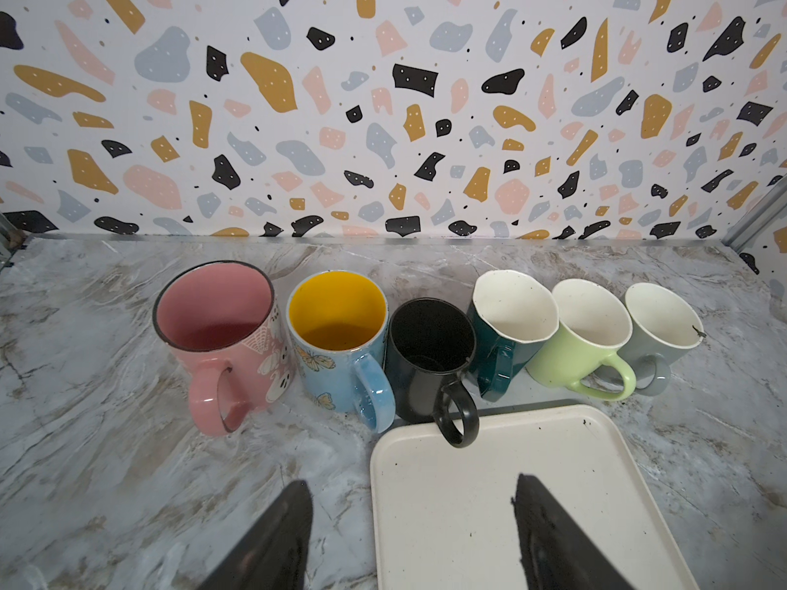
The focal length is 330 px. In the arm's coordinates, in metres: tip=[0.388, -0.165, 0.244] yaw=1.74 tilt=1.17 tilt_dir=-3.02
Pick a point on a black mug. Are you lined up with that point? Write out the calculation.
Black mug: pixel (423, 335)
Spot straight below the gripper: (374, 574)
Gap right in the image ≈ 0.035 m
Gap up in the image ≈ 0.186 m
Image right, in the arm's axes = (cos(yaw), sin(yaw)) = (cos(1.74), sin(1.74)) = (-0.168, 0.986)
Image up, in the arm's axes = (-sin(yaw), cos(yaw)) = (-0.986, -0.168)
Move = gap right · image right + gap up · image up = 0.035 · (-0.168, 0.986) + 0.186 · (-0.986, -0.168) = (-0.189, 0.003) m
Goal = tip + move = (0.388, -0.165) + (-0.189, 0.003) = (0.199, -0.162) m
Length of the move = √((-0.189)² + 0.003²) = 0.189 m
Lined up (within 0.02 m)? 0.189 ≥ 0.02, so no
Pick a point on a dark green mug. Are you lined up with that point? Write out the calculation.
Dark green mug: pixel (511, 312)
Spot straight below the gripper: (374, 574)
Gap right in the image ≈ 0.126 m
Gap up in the image ≈ 0.204 m
Image right, in the arm's axes = (cos(yaw), sin(yaw)) = (cos(1.74), sin(1.74)) = (-0.168, 0.986)
Image up, in the arm's axes = (-sin(yaw), cos(yaw)) = (-0.986, -0.168)
Move = gap right · image right + gap up · image up = 0.126 · (-0.168, 0.986) + 0.204 · (-0.986, -0.168) = (-0.222, 0.090) m
Goal = tip + move = (0.388, -0.165) + (-0.222, 0.090) = (0.166, -0.075) m
Length of the move = √((-0.222)² + 0.090²) = 0.240 m
Lined up (within 0.02 m)? 0.240 ≥ 0.02, so no
